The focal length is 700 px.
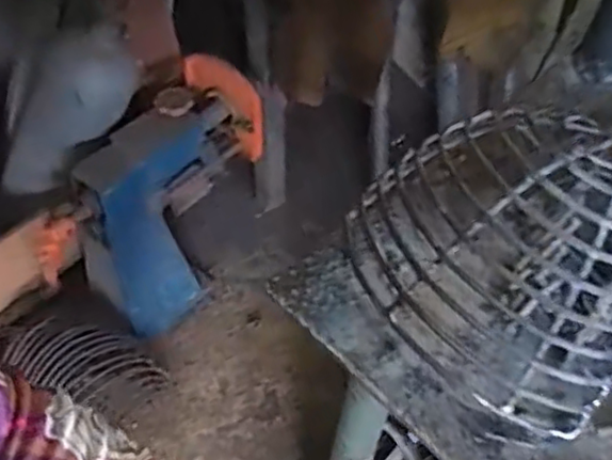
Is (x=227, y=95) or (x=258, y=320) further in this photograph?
(x=258, y=320)

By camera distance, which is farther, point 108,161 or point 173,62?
point 173,62

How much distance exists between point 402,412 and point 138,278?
1.04m

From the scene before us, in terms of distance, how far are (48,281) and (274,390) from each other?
19.83 inches

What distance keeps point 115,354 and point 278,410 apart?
34.3 cm

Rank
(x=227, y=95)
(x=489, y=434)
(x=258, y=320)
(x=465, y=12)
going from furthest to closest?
(x=258, y=320) > (x=227, y=95) > (x=465, y=12) > (x=489, y=434)

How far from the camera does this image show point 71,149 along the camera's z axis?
1348mm

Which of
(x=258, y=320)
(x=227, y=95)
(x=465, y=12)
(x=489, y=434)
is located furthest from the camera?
(x=258, y=320)

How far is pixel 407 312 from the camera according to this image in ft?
1.71

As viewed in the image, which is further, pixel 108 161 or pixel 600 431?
pixel 108 161

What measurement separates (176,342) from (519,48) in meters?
0.92

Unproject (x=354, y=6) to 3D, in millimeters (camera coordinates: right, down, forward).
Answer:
(86, -391, 1244)

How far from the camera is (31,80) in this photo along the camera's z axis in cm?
138.4

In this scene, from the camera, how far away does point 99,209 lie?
48.57 inches

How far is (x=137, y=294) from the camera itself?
1446mm

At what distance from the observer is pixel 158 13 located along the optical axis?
1.25m

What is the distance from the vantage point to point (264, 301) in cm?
156.6

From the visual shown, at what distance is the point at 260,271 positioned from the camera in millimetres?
1567

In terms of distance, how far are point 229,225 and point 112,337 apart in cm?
50.9

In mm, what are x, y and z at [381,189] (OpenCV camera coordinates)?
(58, -31, 543)

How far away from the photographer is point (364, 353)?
1.649 ft

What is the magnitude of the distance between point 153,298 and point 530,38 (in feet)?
2.98

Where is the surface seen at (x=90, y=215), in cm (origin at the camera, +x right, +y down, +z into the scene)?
(-36.7, -2.5, 123.9)
